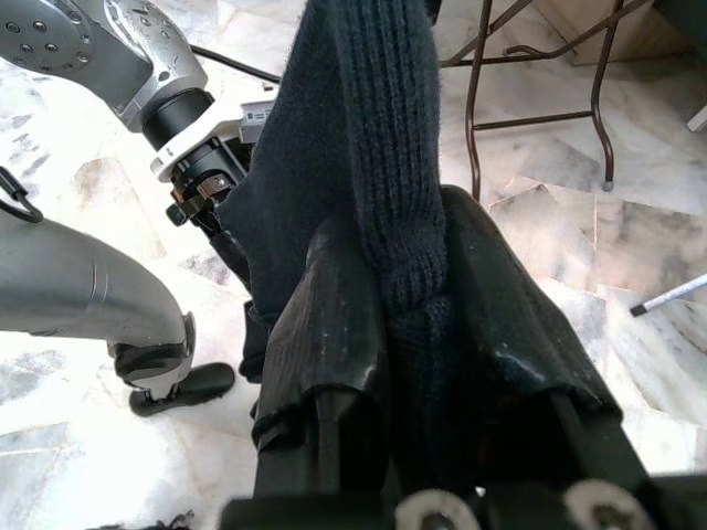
[INFO] line length point column 7, row 409 to point column 655, row 399 (cm): 128.5
[INFO] camera range to point column 124, row 305 (cm): 39.7
[INFO] farther from lens, point column 7, row 409 or point column 414, row 369: point column 7, row 409
